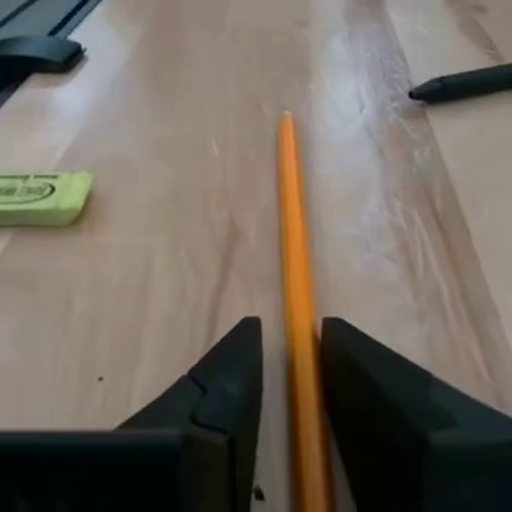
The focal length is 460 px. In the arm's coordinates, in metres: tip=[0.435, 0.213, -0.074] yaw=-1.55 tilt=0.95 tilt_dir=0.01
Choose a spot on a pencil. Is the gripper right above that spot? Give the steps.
Pencil: at (295, 285)
Going straight down, the gripper lands at: (289, 336)
Error right in the image: about 0.002 m
Error up in the image: about 0.015 m
Image right, in the arm's axes = (cos(yaw), sin(yaw)) = (cos(-1.55), sin(-1.55)) = (0.021, -1.000)
Image up, in the arm's axes = (-sin(yaw), cos(yaw)) = (1.000, 0.021)
Move = error right * image right + error up * image up = 0.002 * (0.021, -1.000) + 0.015 * (1.000, 0.021) = (0.015, -0.002) m
Target = tip + move = (0.435, 0.213) + (0.015, -0.002) = (0.450, 0.211) m
Length of the move = sqrt(0.015^2 + (-0.002)^2) = 0.015 m
Lined up (within 0.02 m)? 0.015 < 0.02, so yes
